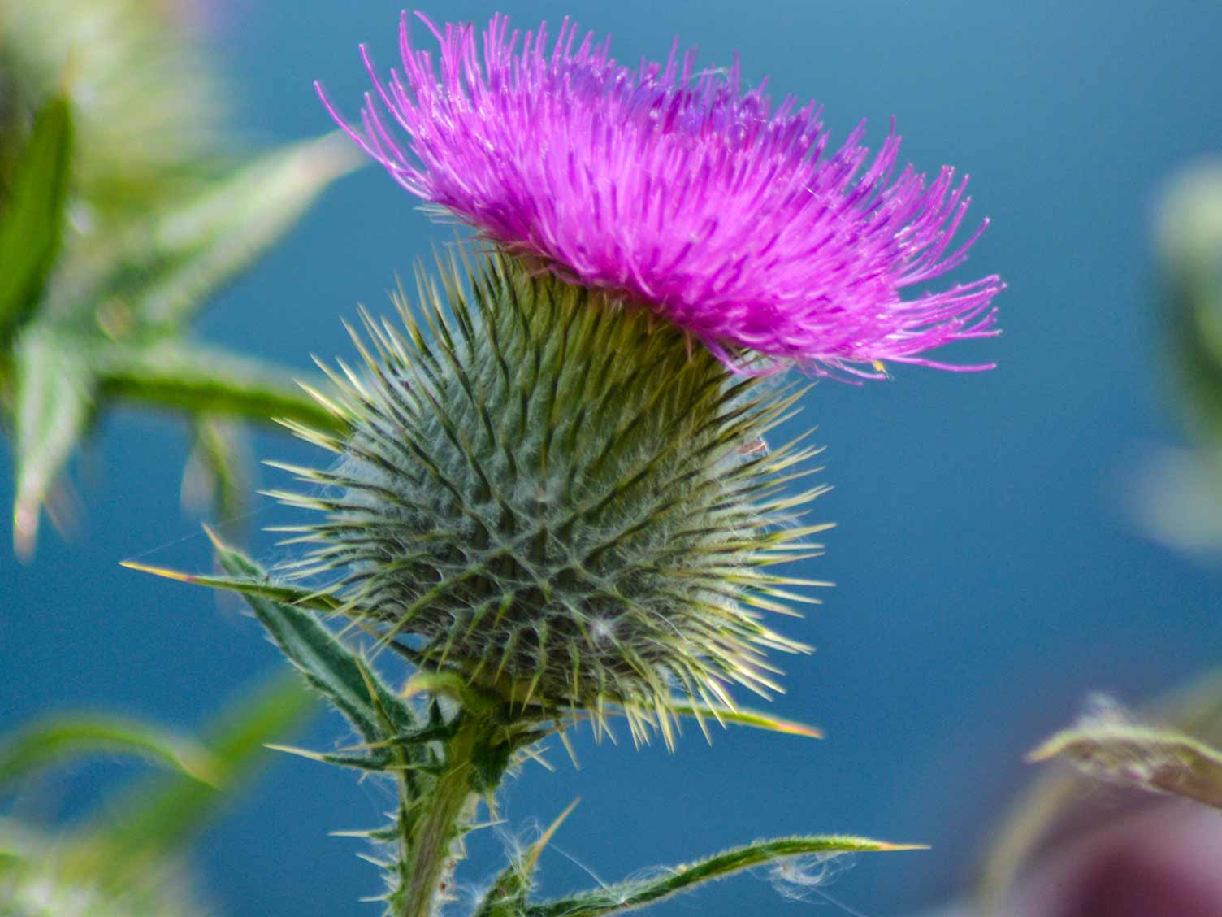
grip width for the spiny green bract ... 3 centimeters
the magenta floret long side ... 4 centimeters
